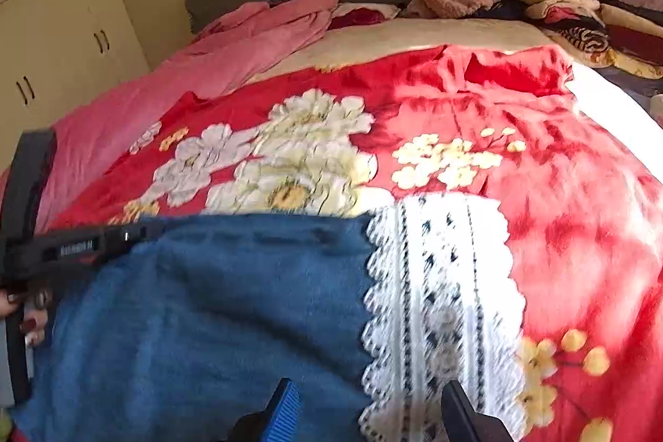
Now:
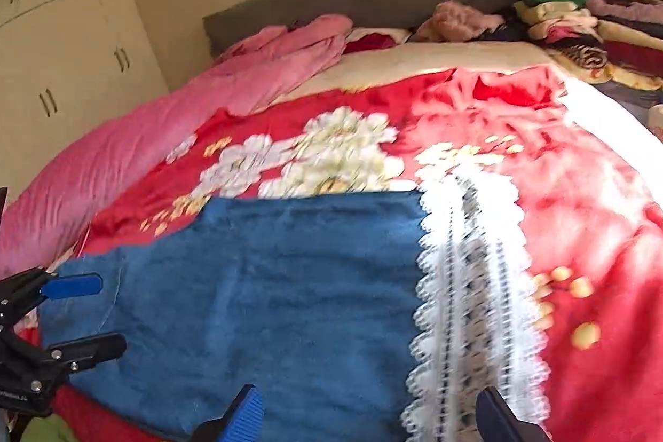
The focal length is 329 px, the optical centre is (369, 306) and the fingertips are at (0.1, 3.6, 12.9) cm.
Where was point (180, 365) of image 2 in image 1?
[99, 425]
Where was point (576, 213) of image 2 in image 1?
[598, 247]
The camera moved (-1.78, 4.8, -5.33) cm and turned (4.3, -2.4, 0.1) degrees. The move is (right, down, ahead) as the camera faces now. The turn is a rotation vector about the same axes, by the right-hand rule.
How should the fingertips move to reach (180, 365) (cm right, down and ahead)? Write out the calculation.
Match in image 1: (99, 425)
Lens distortion: too large to triangulate
Estimated depth ≈ 20.0 cm
Right of the camera ≈ -13.3 cm
Down from the camera ≈ 4.2 cm
Offset = (right, down, depth) - fingertips = (-13.3, 4.2, 20.0) - (0.1, 3.6, 12.9) = (-13.4, 0.6, 7.1) cm
Would the fingertips close on that exact spot? no
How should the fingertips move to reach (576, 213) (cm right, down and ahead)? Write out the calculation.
Match in image 1: (598, 247)
Lens distortion: too large to triangulate
Estimated depth ≈ 20.8 cm
Right of the camera ≈ 15.9 cm
Down from the camera ≈ -7.2 cm
Offset = (right, down, depth) - fingertips = (15.9, -7.2, 20.8) - (0.1, 3.6, 12.9) = (15.8, -10.8, 7.9) cm
Would the fingertips close on that exact spot? no
